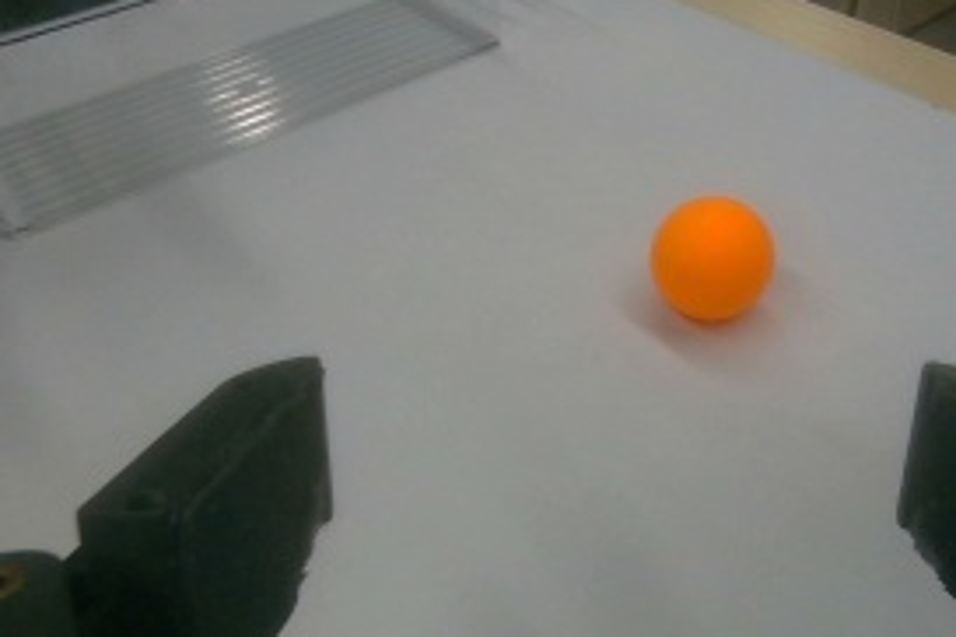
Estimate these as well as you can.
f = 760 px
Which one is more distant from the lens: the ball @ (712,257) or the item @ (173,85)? the item @ (173,85)
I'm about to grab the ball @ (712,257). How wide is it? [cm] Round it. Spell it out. four centimetres
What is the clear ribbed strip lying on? The clear ribbed strip is lying on a pale, flat surface.
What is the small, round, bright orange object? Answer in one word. Ball
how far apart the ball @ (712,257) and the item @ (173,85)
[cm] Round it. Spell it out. twenty-six centimetres
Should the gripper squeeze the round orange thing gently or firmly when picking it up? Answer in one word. Gently
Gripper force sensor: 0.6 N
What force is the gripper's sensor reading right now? The gripper's force sensor is reading 0.6 N.
